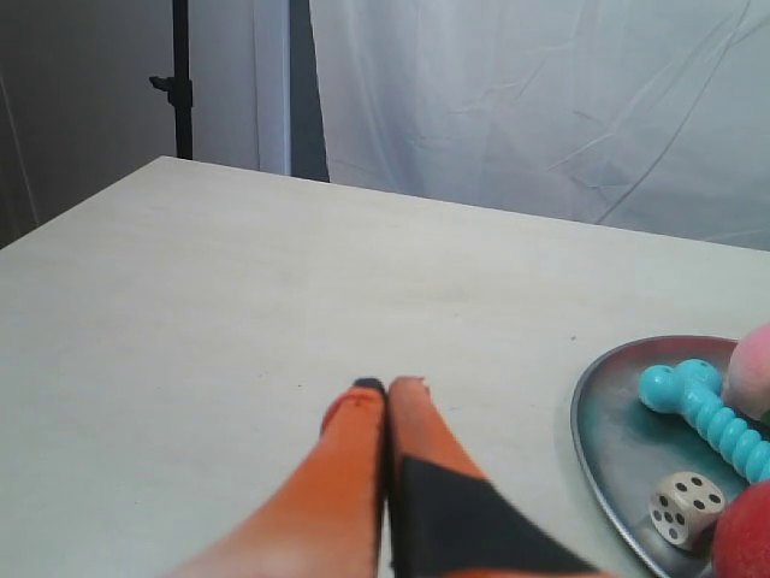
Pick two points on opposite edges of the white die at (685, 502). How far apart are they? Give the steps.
Actual size ≈ 4.0 cm
Edges: (661, 535), (705, 477)
Size in pixels = √((705 - 661)² + (535 - 477)²) = 73 px
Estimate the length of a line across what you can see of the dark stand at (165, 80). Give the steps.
Actual size ≈ 5.7 cm
Edges: (151, 81), (190, 79)
Size in pixels = √((190 - 151)² + (81 - 79)²) = 39 px
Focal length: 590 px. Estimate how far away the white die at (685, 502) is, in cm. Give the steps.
Depth = focal length × actual size / size in pixels = 590 × 4.0 / 73 = 32.3 cm
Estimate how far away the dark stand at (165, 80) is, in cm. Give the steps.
Depth = focal length × actual size / size in pixels = 590 × 5.7 / 39 = 86.2 cm
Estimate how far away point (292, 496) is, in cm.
7.5
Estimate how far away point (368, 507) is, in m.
0.073
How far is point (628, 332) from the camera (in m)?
0.496
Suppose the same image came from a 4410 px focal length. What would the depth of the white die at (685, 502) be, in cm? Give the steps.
Depth = focal length × actual size / size in pixels = 4410 × 4.0 / 73 = 241.6 cm
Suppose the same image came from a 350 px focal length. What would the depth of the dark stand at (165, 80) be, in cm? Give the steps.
Depth = focal length × actual size / size in pixels = 350 × 5.7 / 39 = 51.2 cm
